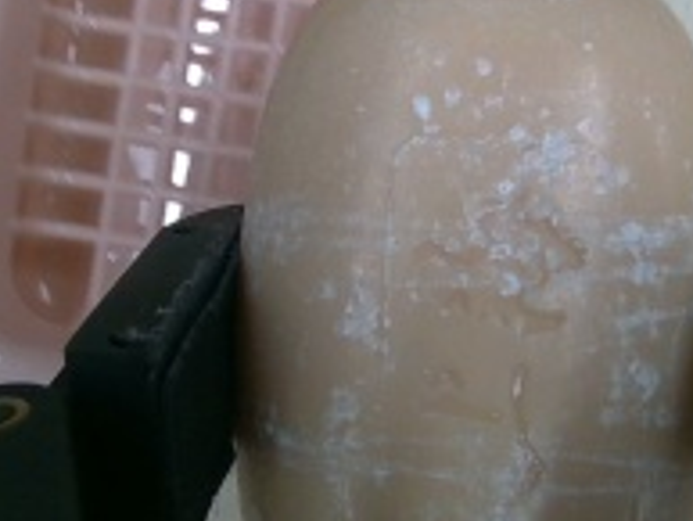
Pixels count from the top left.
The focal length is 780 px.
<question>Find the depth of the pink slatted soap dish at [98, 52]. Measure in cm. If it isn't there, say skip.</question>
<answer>approximately 15.5 centimeters</answer>
